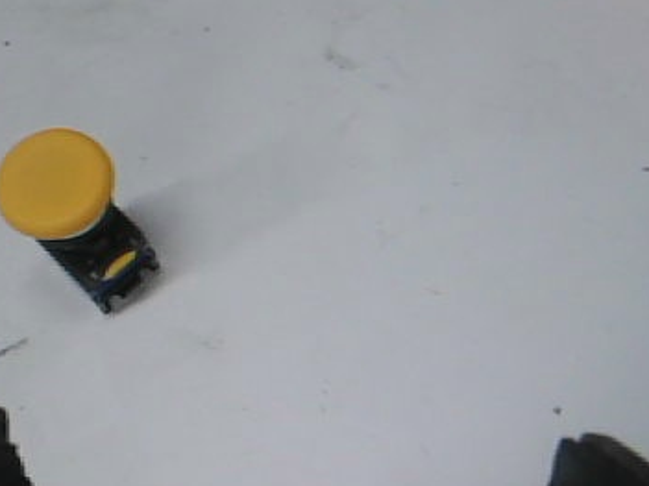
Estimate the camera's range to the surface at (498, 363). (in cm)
Roughly 34 centimeters.
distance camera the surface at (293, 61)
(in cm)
Roughly 39 centimeters from the viewpoint.
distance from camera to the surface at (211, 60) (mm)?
Roughly 392 millimeters.
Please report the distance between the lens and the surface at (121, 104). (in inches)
That's 15 inches.
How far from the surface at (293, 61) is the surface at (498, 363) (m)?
Straight line: 0.15 meters.
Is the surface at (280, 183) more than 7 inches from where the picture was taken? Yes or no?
Yes.
